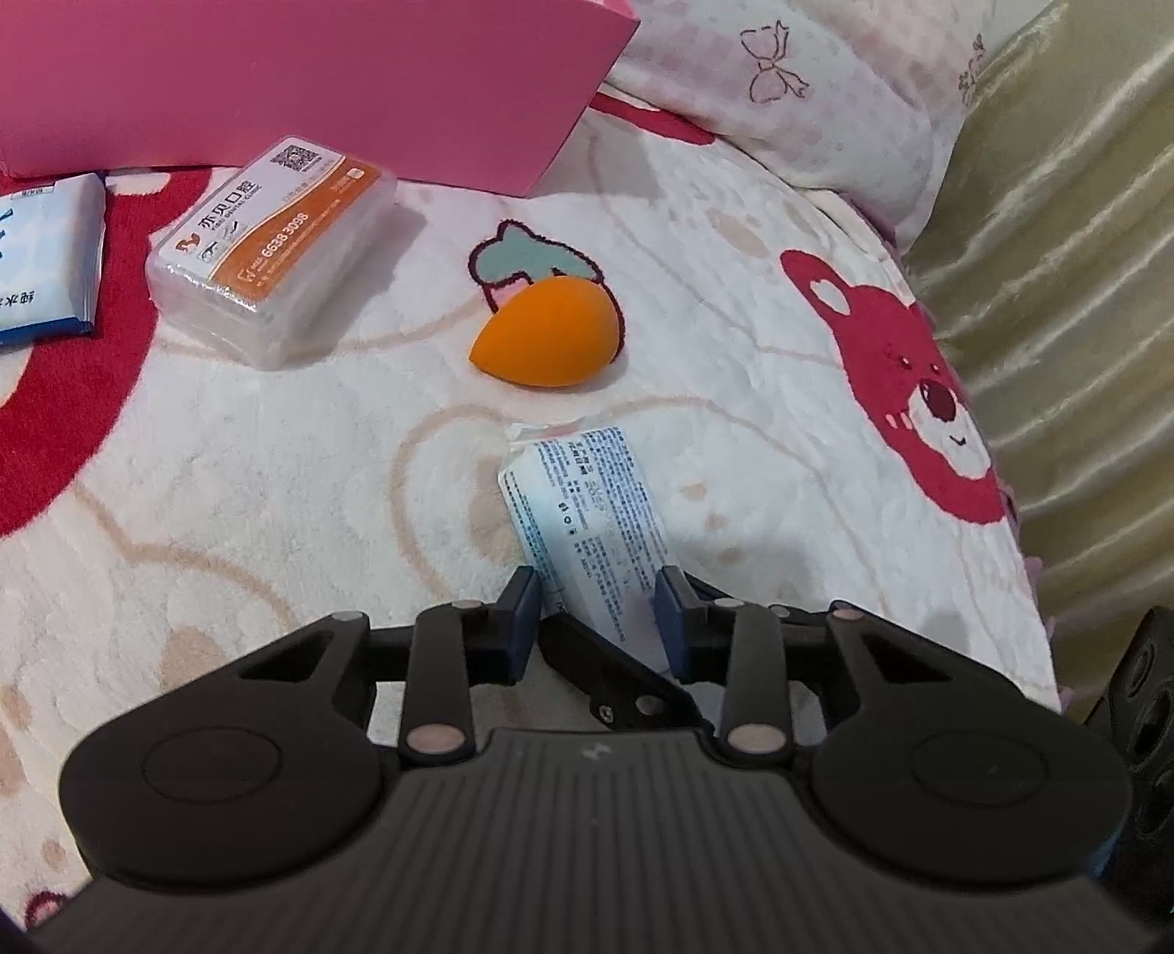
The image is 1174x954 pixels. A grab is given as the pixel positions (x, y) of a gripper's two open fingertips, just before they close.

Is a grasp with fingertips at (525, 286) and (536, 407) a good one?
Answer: Yes

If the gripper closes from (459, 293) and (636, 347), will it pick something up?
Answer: Yes

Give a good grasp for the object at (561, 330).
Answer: [[533, 272], [558, 434]]

